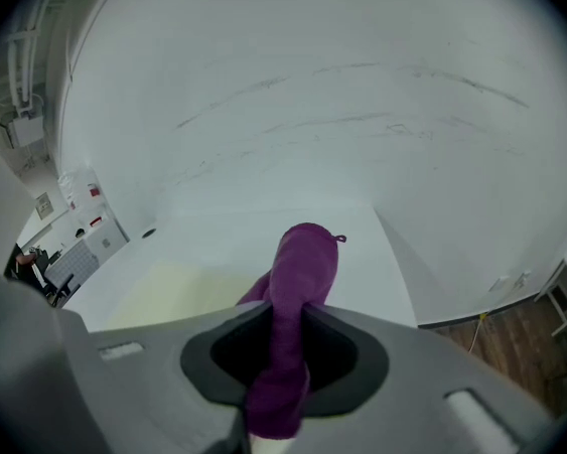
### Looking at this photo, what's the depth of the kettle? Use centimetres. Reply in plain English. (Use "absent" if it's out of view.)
absent

### Let me check the distance from pixel 206,259 to the cloth at 299,285. Use centimetres. Reply in plain English. (Use "absent" if it's out of view.)
Close to 27.4cm.

